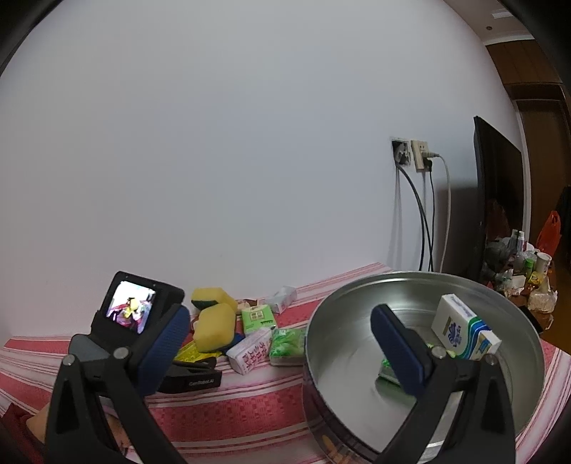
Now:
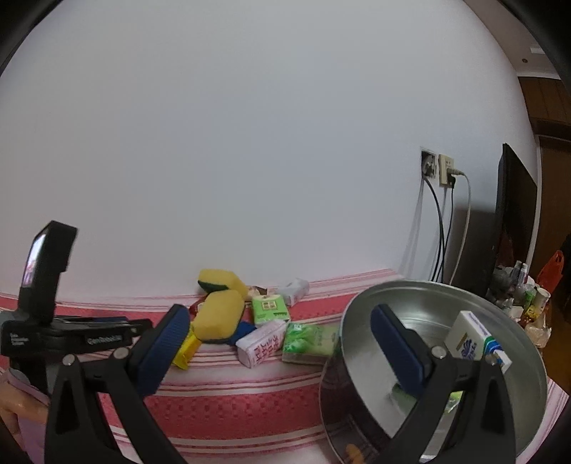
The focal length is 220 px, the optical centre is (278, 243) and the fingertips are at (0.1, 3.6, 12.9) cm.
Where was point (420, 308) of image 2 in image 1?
[403, 298]
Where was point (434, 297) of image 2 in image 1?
[416, 285]
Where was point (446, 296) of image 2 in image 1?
[429, 282]
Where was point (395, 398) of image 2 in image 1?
[379, 390]
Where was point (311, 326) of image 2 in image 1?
[296, 329]
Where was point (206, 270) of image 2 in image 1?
[198, 289]
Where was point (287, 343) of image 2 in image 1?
[273, 348]
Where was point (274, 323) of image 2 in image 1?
[260, 331]
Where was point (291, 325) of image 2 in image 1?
[277, 331]
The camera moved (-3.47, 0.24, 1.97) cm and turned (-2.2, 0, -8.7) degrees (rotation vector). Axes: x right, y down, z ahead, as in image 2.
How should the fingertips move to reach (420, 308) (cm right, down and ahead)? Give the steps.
Match in image 1: (403, 298)
Lens distortion: too large to triangulate
Depth by eye ≈ 24.4 cm
Right of the camera ≈ 19.2 cm
Down from the camera ≈ 8.8 cm
Offset = (right, down, depth) − fingertips = (19.2, 8.8, 24.4) − (0.1, 3.6, 12.9) = (19.1, 5.2, 11.5) cm
Would the fingertips close on that exact spot? no
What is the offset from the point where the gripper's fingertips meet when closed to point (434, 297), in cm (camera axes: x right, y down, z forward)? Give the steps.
Match in image 1: (416, 285)
Lens distortion: too large to triangulate
Depth by eye ≈ 23.8 cm
Right of the camera ≈ 21.2 cm
Down from the camera ≈ 7.3 cm
Offset = (right, down, depth) − fingertips = (21.2, 7.3, 23.8) − (0.1, 3.6, 12.9) = (21.1, 3.7, 10.9) cm
Would the fingertips close on that exact spot? no
